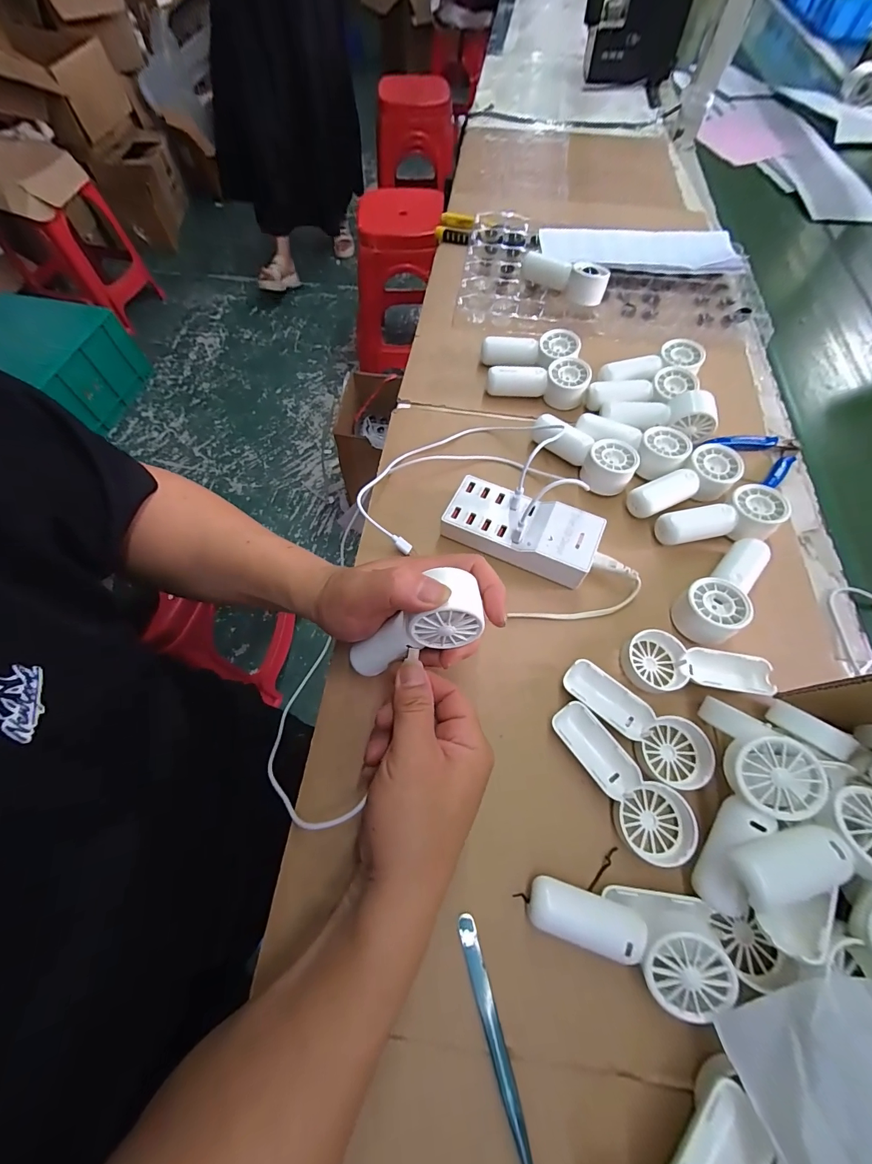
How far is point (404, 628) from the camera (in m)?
0.25
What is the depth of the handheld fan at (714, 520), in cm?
37.2
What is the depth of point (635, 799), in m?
0.28
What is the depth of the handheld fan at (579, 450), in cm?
40.5
